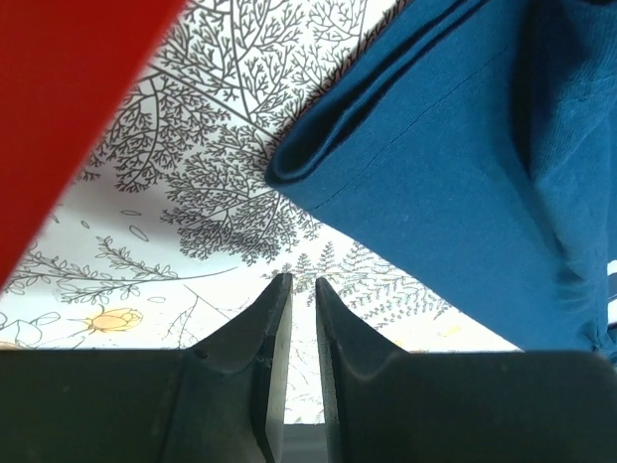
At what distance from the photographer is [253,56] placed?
0.099 m

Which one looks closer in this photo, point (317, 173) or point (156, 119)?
point (156, 119)

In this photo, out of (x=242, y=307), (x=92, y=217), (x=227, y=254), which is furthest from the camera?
(x=242, y=307)

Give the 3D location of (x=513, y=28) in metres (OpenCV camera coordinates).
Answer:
(0.058, -0.057, 0.110)

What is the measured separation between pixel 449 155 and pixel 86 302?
0.146 m

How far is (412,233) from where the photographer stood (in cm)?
17.1

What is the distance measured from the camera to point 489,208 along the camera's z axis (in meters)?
0.174

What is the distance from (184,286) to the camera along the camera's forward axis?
6.16 inches

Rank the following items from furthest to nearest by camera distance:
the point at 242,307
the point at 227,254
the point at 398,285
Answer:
the point at 398,285
the point at 242,307
the point at 227,254

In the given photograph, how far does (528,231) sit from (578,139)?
0.302 ft

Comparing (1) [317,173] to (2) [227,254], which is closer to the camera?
(1) [317,173]

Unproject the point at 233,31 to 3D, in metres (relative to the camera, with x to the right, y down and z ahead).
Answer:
(-0.018, -0.048, 0.094)

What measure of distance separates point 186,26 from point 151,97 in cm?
2.0

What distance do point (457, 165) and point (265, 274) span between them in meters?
0.088

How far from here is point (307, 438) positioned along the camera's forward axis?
0.364 metres

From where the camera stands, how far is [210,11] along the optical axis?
8.9 cm

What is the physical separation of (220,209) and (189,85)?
0.145ft

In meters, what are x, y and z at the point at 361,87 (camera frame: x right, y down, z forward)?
(0.015, -0.041, 0.112)

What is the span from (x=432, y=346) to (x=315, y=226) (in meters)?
0.186

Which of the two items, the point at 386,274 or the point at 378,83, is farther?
the point at 386,274

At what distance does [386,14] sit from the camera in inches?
4.01

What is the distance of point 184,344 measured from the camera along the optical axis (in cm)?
18.7

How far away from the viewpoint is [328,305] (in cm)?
10.7
